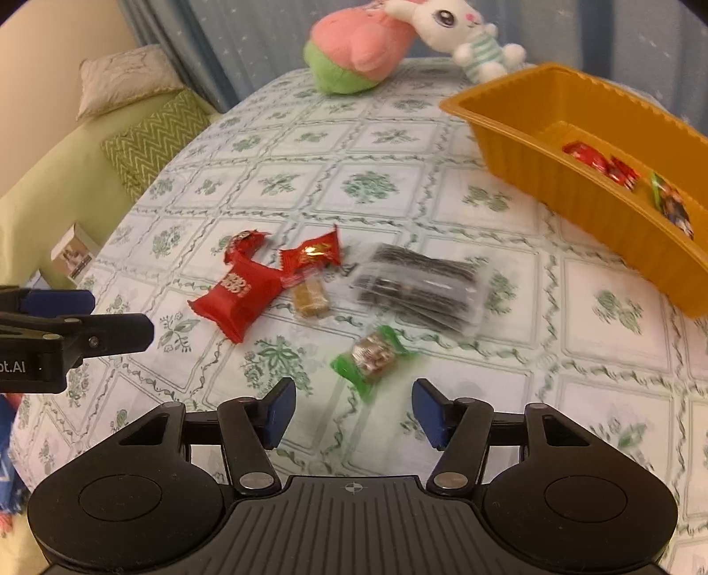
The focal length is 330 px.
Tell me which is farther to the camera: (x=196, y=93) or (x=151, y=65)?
(x=196, y=93)

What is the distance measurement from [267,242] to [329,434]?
0.538 feet

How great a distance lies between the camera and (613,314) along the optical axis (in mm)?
158

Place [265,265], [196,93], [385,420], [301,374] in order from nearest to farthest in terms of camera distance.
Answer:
[385,420], [301,374], [265,265], [196,93]

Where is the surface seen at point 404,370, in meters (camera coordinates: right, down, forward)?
(0.028, 0.035, 0.176)

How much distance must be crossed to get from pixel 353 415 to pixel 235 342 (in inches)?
3.52

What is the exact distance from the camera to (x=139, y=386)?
20.9cm

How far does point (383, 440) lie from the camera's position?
156 millimetres

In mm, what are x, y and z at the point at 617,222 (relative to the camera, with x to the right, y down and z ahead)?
(166, -53, 154)

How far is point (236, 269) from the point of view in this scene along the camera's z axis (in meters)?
0.214

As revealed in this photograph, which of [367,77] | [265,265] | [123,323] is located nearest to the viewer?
[123,323]

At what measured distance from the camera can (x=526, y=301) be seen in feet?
0.589

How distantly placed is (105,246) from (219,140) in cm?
22.4

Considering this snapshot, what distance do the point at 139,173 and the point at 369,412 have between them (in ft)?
3.830

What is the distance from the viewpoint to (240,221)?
28.8 cm

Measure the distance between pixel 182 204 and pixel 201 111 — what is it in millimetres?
992

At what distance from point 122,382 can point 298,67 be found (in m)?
0.989

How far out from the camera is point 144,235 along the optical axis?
0.325 meters

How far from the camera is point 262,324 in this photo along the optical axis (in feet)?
0.706

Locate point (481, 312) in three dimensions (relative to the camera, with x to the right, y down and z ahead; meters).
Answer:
(0.068, 0.003, 0.166)

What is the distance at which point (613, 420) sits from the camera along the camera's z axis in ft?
0.416

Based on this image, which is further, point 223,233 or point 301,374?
point 223,233

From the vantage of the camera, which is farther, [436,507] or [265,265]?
[265,265]
